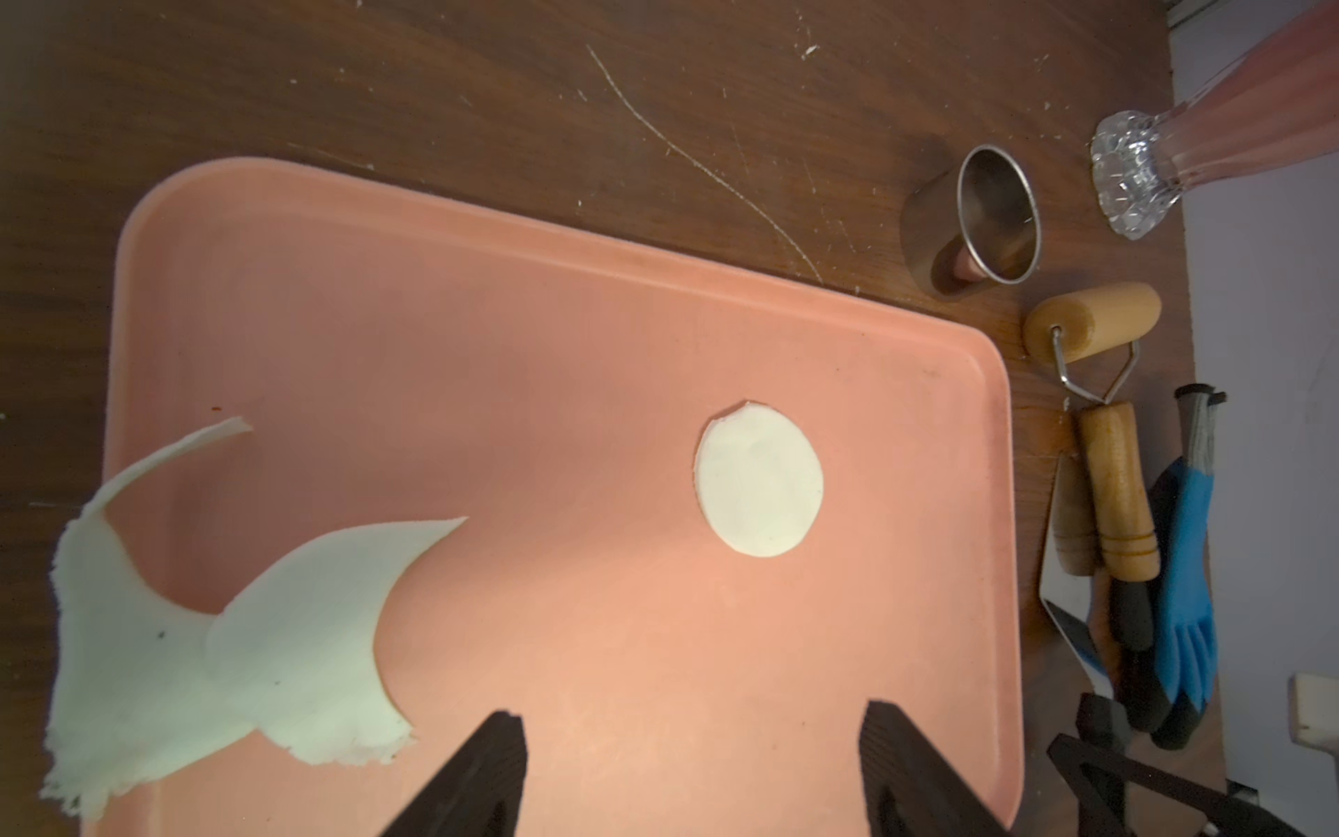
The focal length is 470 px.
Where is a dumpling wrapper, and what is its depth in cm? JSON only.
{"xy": [760, 472], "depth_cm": 21.7}
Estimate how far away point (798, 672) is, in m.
0.220
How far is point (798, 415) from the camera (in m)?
0.230
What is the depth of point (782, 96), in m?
0.242
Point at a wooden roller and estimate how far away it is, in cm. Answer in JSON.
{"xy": [1104, 318], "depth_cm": 29.0}
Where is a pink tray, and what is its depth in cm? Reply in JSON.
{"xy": [457, 358], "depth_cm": 16.7}
